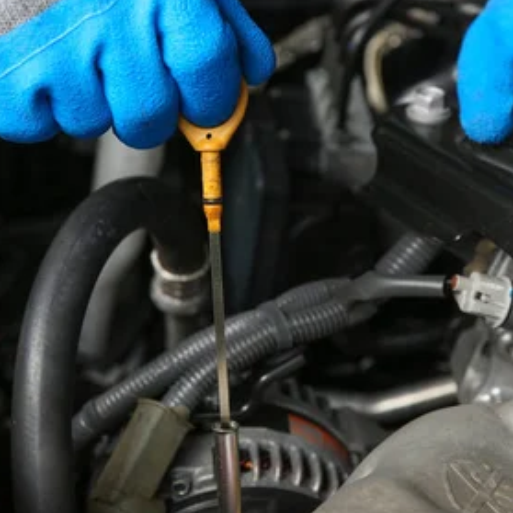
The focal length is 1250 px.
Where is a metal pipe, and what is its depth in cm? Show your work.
Position in the image: (398, 399)
Endpoints: (330, 405), (456, 394)
Apparent size = √((456 − 330)² + (405 − 394)²) = 126 px
Actual size ≈ 7.1 cm
Distance from the camera = focal length × actual size ÷ apparent size = 1250 × 7.1 ÷ 126 = 70.4 cm
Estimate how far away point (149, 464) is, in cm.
58.7
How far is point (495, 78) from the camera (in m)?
0.622
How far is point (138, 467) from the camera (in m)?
0.585
